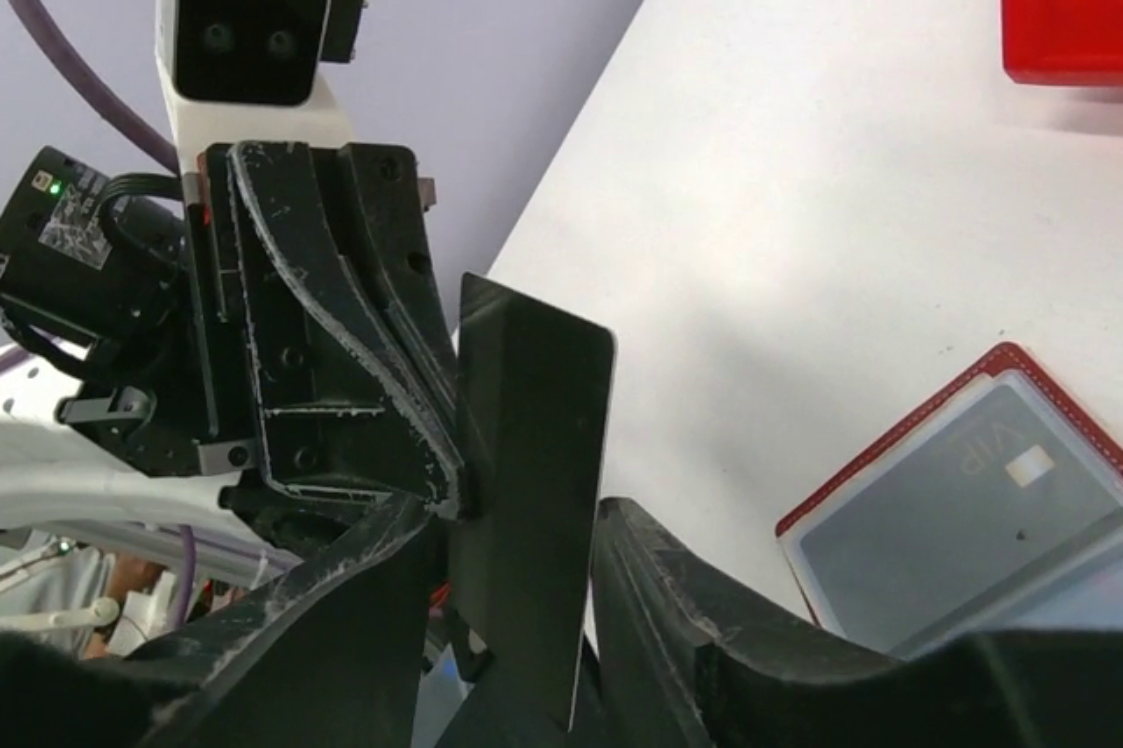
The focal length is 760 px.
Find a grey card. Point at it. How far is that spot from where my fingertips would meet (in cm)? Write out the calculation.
Where the fingertips would meet: at (508, 510), depth ≈ 14.9 cm
Grey card: at (988, 507), depth ≈ 22.3 cm
Ahead = object depth − fingertip depth = 22.3 − 14.9 = 7.4 cm
Right of the fingertips ≈ 14.2 cm
Down from the fingertips ≈ 0.9 cm
Total distance = √(ahead² + right² + down²) = √(7.4² + 14.2² + 0.9²) = 16.0 cm
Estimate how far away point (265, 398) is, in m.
0.22
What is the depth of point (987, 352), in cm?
24.7
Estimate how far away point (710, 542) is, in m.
0.32
